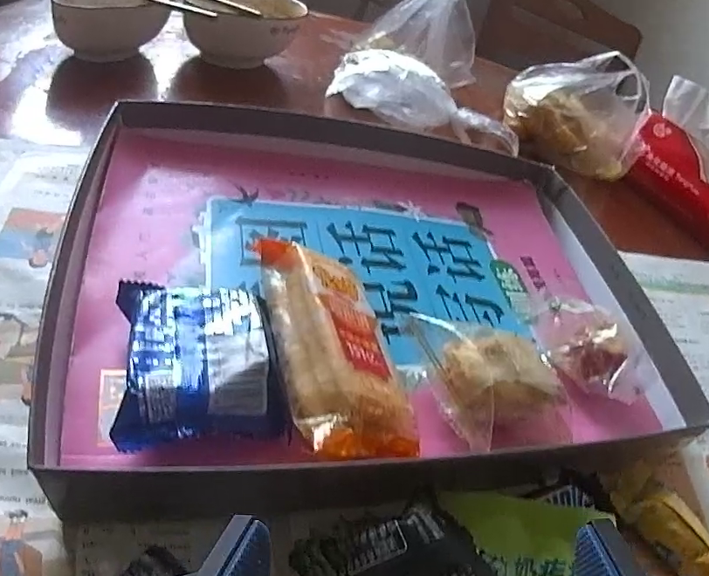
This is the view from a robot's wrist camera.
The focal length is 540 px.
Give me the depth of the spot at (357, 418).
17.7 cm.
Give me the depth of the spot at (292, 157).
33.1 cm.
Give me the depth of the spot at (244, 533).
10.4 cm.
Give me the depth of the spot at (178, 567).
13.6 cm.
